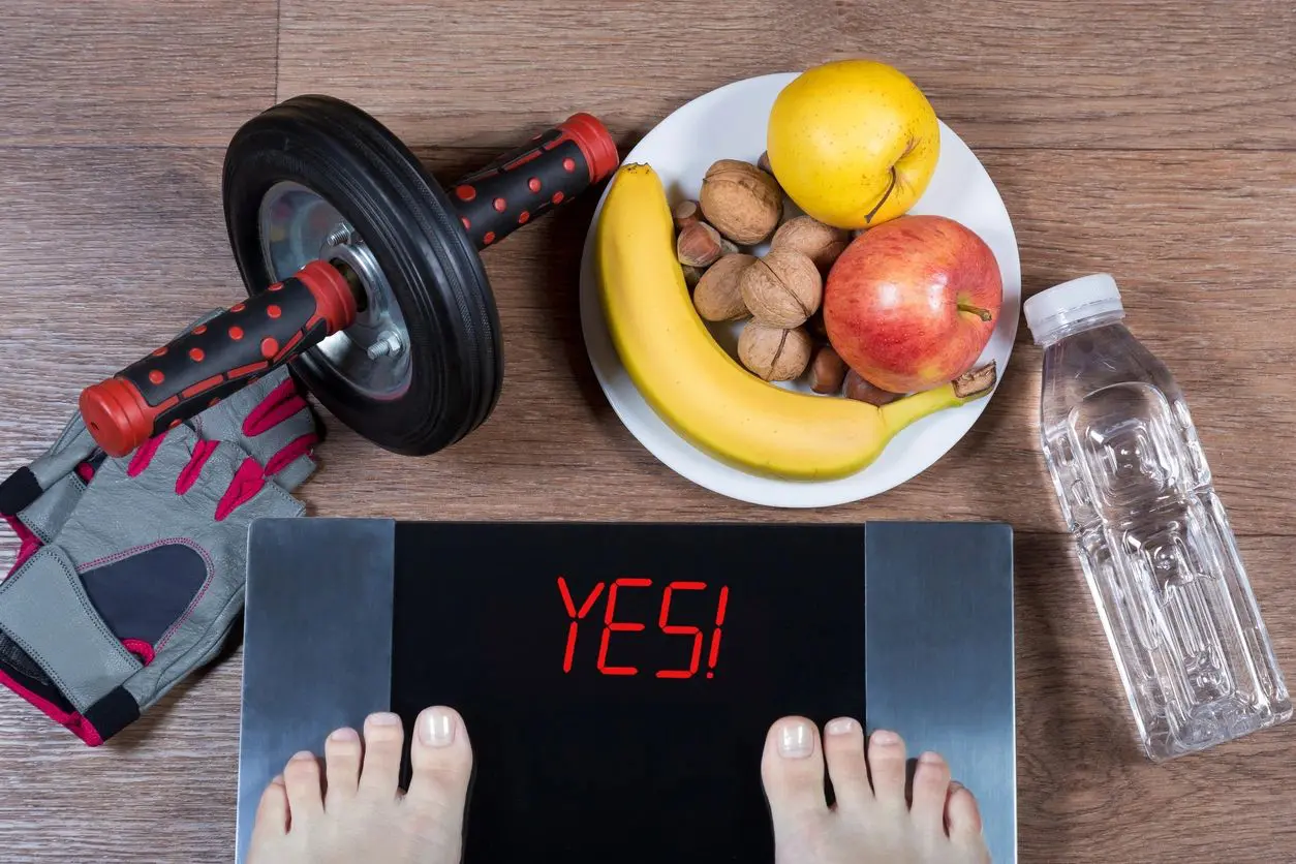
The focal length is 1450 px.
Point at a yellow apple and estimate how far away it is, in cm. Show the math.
Location: (853, 143)
Opposite edges: (770, 117), (934, 167)
Size in the image = √((934 − 770)² + (167 − 117)²) = 171 px
Actual size ≈ 6.8 cm
Distance = focal length × actual size / size in the image = 1450 × 6.8 / 171 = 57.7 cm
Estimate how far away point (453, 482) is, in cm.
62.5
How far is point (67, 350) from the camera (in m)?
0.629
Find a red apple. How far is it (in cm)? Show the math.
Location: (913, 302)
Opposite edges: (842, 359), (984, 244)
Size in the image = √((984 − 842)² + (359 − 244)²) = 183 px
Actual size ≈ 7.3 cm
Distance = focal length × actual size / size in the image = 1450 × 7.3 / 183 = 57.8 cm
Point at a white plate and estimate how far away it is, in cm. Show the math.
Location: (682, 178)
Opposite edges: (678, 112), (907, 476)
Size in the image = √((907 − 678)² + (476 − 112)²) = 430 px
Actual size ≈ 18.2 cm
Distance = focal length × actual size / size in the image = 1450 × 18.2 / 430 = 61.4 cm
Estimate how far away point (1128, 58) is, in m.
0.645
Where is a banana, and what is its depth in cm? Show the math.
Location: (713, 374)
Opposite edges: (596, 258), (865, 464)
Size in the image = √((865 − 596)² + (464 − 258)²) = 339 px
Actual size ≈ 13.9 cm
Distance = focal length × actual size / size in the image = 1450 × 13.9 / 339 = 59.5 cm
